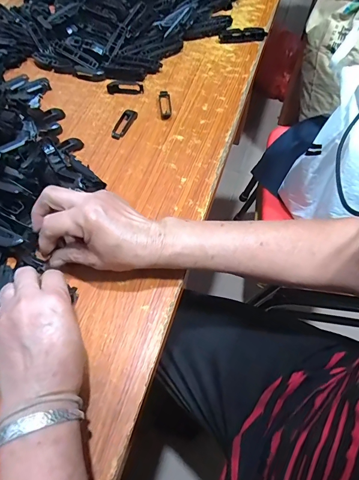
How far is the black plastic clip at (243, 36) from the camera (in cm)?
59.5
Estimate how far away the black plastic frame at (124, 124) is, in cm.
50.5
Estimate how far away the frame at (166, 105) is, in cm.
52.5
